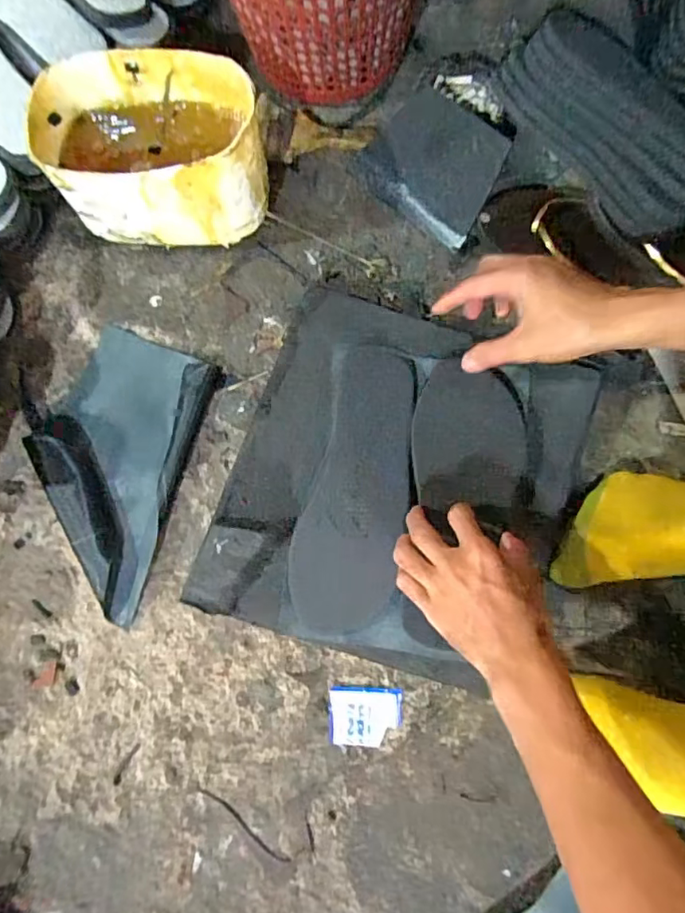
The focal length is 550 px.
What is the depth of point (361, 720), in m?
0.506
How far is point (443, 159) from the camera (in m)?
0.569
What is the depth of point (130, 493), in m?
0.539
